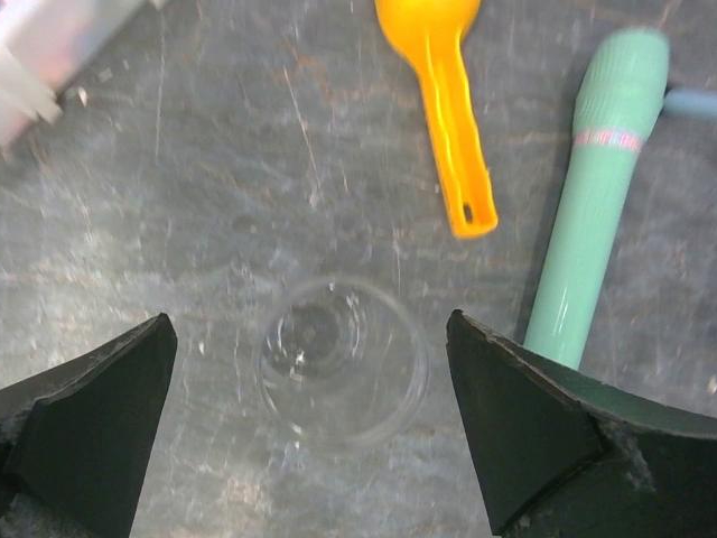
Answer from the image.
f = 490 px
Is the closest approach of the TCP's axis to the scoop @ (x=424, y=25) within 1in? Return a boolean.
false
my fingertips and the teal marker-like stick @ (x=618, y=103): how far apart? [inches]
9.4in
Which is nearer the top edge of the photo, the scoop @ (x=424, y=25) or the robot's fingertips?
the scoop @ (x=424, y=25)
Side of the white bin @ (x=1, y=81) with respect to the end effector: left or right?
left
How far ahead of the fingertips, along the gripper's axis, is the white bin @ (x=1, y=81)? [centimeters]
11.5cm
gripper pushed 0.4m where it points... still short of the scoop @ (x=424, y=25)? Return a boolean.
false
